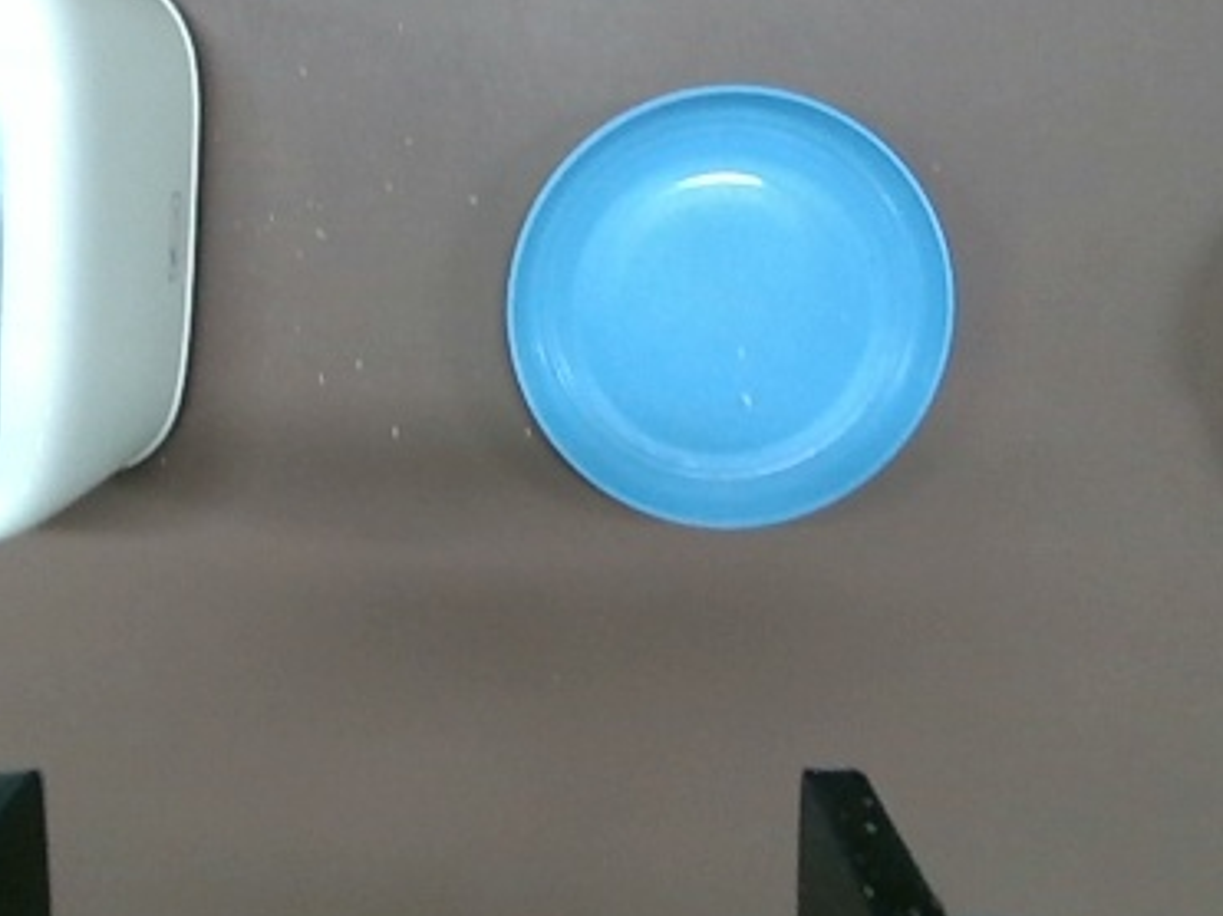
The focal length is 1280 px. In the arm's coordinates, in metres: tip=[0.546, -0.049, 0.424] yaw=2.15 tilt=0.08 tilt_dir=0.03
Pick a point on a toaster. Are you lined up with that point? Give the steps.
Toaster: pixel (74, 238)
Going straight down, the gripper lands at: (526, 303)
Offset right in the image: about -0.154 m
Offset up in the image: about 0.044 m
Image right, in the arm's axes = (cos(yaw), sin(yaw)) = (cos(2.15), sin(2.15)) = (-0.547, 0.837)
Image up, in the arm's axes = (-sin(yaw), cos(yaw)) = (-0.837, -0.547)
Move = offset right * image right + offset up * image up = -0.154 * (-0.547, 0.837) + 0.044 * (-0.837, -0.547) = (0.047, -0.153) m
Goal = tip + move = (0.546, -0.049) + (0.047, -0.153) = (0.593, -0.202) m
Distance to move = sqrt(0.047^2 + (-0.153)^2) = 0.160 m
Lined up (within 0.02 m)? 0.160 >= 0.02, so no
